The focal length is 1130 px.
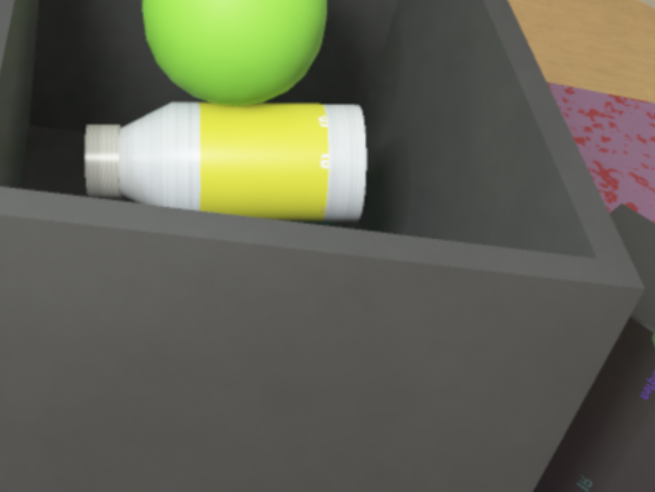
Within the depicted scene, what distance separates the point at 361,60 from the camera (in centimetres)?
60.2

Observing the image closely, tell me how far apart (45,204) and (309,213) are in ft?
0.607

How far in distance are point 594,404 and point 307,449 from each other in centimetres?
12.6

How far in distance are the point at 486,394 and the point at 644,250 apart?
0.393ft

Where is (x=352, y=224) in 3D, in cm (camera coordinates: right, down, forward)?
(1.3, -1.2, 60.4)

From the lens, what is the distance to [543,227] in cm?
37.4

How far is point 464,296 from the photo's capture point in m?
0.322

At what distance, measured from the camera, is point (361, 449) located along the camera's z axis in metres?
0.360

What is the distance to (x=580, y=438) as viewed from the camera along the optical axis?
1.424 feet

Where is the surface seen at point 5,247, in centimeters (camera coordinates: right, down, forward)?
(-8.4, 0.0, 29.3)

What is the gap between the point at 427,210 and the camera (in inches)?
19.48

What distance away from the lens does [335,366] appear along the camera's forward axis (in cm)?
33.4

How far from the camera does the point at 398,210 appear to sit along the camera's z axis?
1.766ft

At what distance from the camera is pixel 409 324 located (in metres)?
0.326

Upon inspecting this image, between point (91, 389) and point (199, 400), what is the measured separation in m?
0.032

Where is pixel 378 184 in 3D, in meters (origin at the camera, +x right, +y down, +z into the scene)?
(0.026, -0.031, 0.578)
